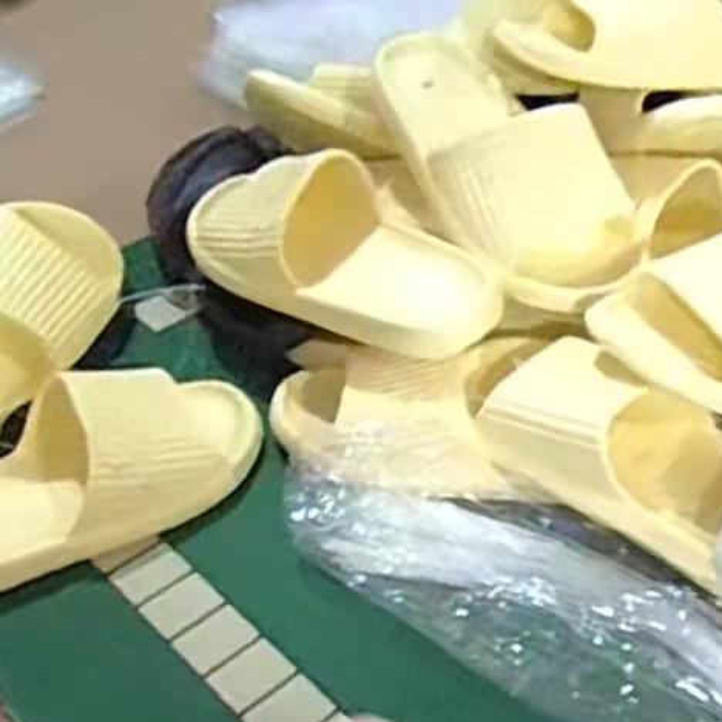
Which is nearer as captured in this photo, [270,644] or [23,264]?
[270,644]

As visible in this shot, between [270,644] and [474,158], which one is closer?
[270,644]

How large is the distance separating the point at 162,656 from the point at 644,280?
0.338 m

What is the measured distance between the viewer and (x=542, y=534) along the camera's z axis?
1.862ft

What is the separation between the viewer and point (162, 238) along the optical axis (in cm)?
80.8

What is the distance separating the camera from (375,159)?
0.771m

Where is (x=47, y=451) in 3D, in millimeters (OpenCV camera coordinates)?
(-183, 54, 601)

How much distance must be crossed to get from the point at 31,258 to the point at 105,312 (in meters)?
0.056

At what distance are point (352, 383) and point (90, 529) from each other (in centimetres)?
18.0

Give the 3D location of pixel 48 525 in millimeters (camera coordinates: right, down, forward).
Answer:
(-176, 94, 579)

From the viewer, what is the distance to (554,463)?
1.954 feet

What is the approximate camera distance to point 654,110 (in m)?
0.695

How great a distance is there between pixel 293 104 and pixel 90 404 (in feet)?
0.909

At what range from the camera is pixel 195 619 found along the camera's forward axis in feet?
1.821

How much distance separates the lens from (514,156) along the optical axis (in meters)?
0.664

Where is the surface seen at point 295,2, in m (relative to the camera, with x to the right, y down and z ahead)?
(-0.076, -0.405, 1.224)

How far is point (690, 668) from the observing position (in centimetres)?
49.8

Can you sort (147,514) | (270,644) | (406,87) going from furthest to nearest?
(406,87), (147,514), (270,644)

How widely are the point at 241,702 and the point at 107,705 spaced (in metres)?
0.067

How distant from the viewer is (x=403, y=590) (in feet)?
1.794

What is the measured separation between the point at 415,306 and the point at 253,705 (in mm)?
297

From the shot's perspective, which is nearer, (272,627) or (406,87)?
(272,627)

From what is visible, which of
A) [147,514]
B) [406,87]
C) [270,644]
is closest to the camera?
[270,644]
